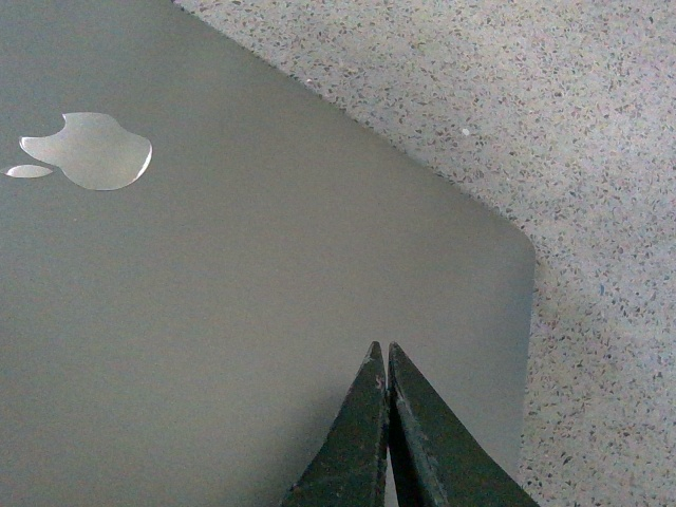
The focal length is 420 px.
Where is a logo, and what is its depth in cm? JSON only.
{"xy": [99, 155], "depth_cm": 17.4}
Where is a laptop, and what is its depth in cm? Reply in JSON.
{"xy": [195, 303], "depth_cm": 15.9}
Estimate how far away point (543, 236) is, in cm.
20.9
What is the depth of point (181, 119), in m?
0.184
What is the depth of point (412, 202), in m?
0.192
